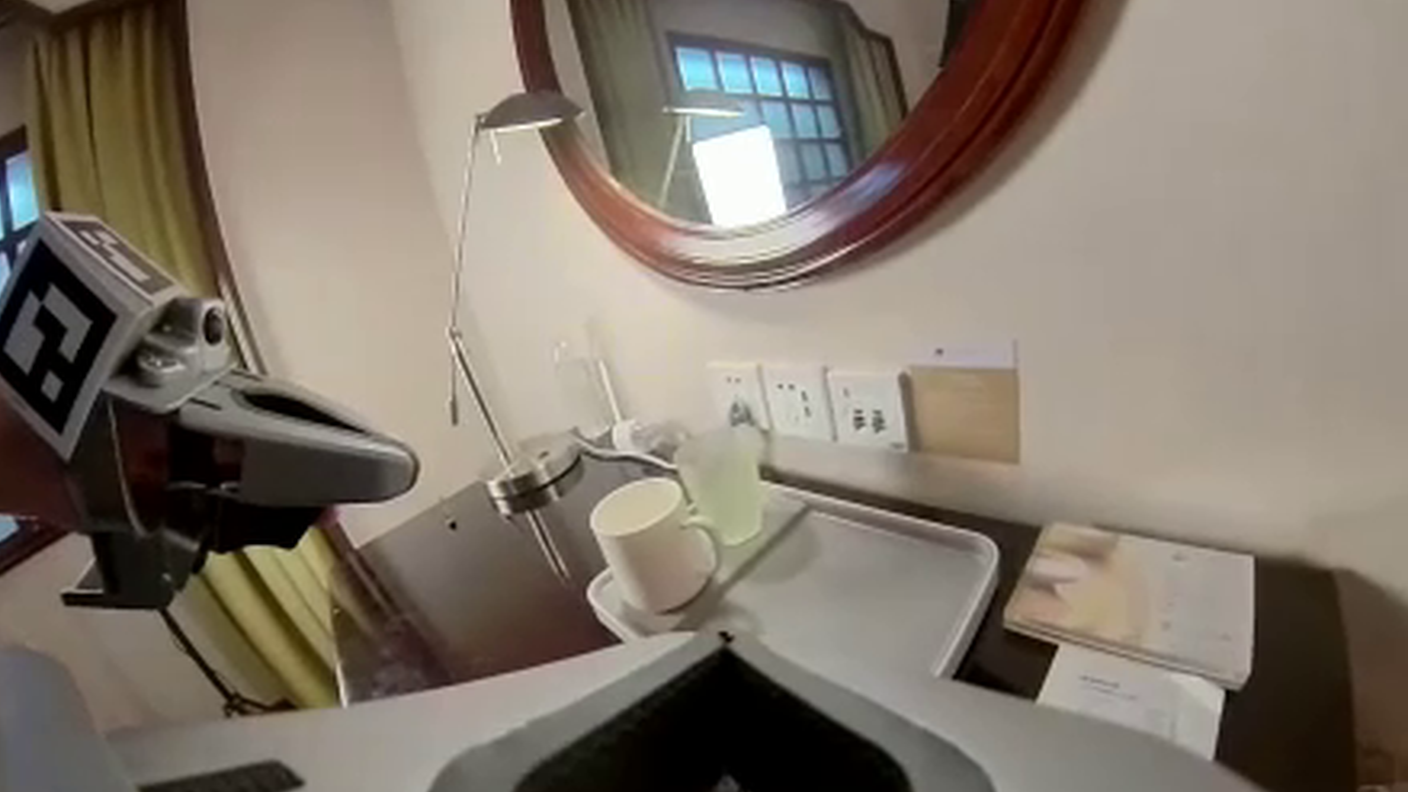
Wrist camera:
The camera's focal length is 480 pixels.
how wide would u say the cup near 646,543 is 0.088 meters
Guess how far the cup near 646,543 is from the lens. 0.374 meters
